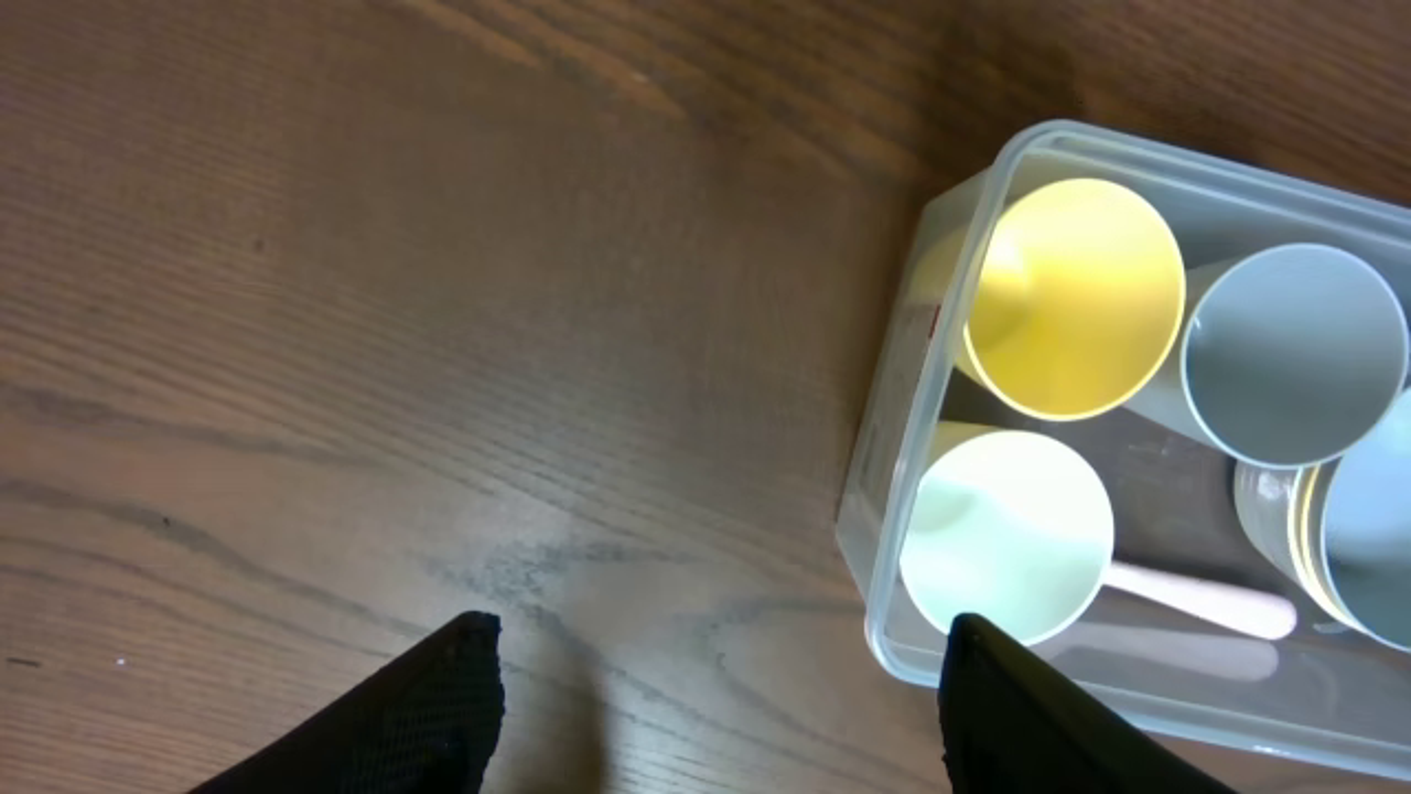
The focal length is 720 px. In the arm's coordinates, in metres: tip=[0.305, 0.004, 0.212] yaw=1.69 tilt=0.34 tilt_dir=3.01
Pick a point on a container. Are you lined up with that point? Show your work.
Container: at (1315, 709)
Going straight down, the gripper lands at: (665, 409)
Offset right in the image ≈ 0.275 m
Offset up in the image ≈ -0.121 m
Image right, in the arm's axes = (cos(yaw), sin(yaw)) = (cos(1.69), sin(1.69)) = (-0.119, 0.993)
Image up, in the arm's axes = (-sin(yaw), cos(yaw)) = (-0.993, -0.119)
Move = offset right · image right + offset up · image up = 0.275 · (-0.119, 0.993) + (-0.121) · (-0.993, -0.119) = (0.087, 0.287) m
New position = tip + move = (0.305, 0.004) + (0.087, 0.287) = (0.392, 0.291) m
Length of the move = √(0.087² + 0.287²) = 0.300 m
Lined up (within 0.02 m)? 0.300 ≥ 0.02, so no
